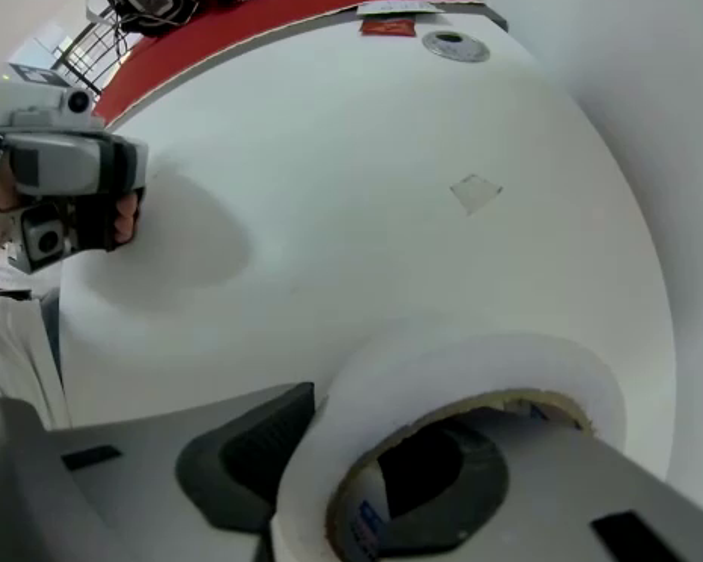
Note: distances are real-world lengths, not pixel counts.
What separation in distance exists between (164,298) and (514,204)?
0.825 feet

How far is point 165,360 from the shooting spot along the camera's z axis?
13.0 centimetres

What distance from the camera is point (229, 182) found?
150mm

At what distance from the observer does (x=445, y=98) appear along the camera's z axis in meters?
0.145

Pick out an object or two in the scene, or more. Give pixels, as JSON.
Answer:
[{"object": "red strip", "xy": [307, 0]}]

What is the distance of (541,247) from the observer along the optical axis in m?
0.120

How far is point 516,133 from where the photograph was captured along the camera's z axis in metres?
0.134

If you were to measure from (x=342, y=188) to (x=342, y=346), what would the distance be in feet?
0.316

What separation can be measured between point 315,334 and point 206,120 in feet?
0.750

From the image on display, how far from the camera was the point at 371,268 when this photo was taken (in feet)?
0.417

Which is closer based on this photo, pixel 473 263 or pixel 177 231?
pixel 473 263

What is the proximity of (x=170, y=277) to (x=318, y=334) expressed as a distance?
12.2cm

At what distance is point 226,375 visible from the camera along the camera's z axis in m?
0.124

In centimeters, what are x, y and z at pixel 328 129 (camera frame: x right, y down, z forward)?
(-1.6, -11.2, 14.9)

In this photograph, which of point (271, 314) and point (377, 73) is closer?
point (271, 314)

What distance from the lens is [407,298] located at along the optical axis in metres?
0.122

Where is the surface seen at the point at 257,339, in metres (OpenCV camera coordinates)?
(-0.055, 0.035, 0.126)
